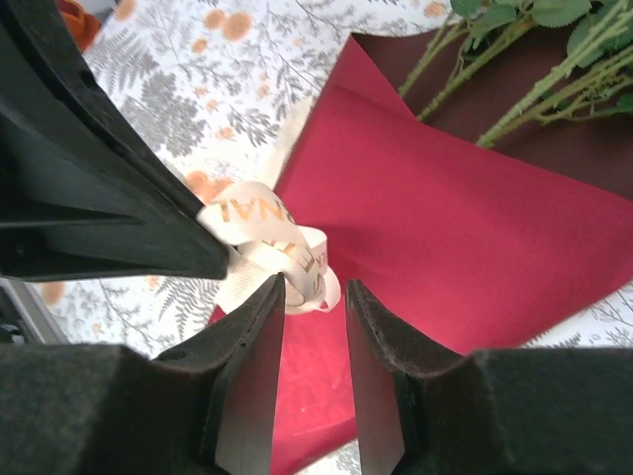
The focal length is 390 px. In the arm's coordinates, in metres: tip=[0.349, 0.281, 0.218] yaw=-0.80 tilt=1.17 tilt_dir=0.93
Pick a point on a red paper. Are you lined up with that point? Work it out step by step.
Red paper: at (485, 246)
Spot straight below the gripper: (313, 285)
Error right in the picture ≈ 0.069 m
Error up in the picture ≈ 0.046 m
Picture right, in the arm's axes = (cos(yaw), sin(yaw)) = (cos(-0.80), sin(-0.80)) = (0.697, -0.717)
Picture up, in the arm's axes = (-sin(yaw), cos(yaw)) = (0.717, 0.697)
Move = error right × picture right + error up × picture up = 0.069 × (0.697, -0.717) + 0.046 × (0.717, 0.697) = (0.081, -0.017) m
New position = tip + move = (0.349, 0.281) + (0.081, -0.017) = (0.430, 0.264) m
Distance to move = √(0.081² + (-0.017)²) = 0.083 m
Lined up (within 0.02 m)? 0.083 ≥ 0.02, so no
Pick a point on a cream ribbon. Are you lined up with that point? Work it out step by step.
Cream ribbon: at (247, 217)
Spot straight below the gripper: (313, 285)
Error right in the picture ≈ -0.017 m
Error up in the picture ≈ 0.022 m
Picture right, in the arm's axes = (cos(yaw), sin(yaw)) = (cos(-0.80), sin(-0.80)) = (0.697, -0.717)
Picture up, in the arm's axes = (-sin(yaw), cos(yaw)) = (0.717, 0.697)
Move = error right × picture right + error up × picture up = -0.017 × (0.697, -0.717) + 0.022 × (0.717, 0.697) = (0.004, 0.028) m
New position = tip + move = (0.349, 0.281) + (0.004, 0.028) = (0.353, 0.309) m
Distance to move = √(0.004² + 0.028²) = 0.028 m
Lined up (within 0.02 m)? 0.028 ≥ 0.02, so no
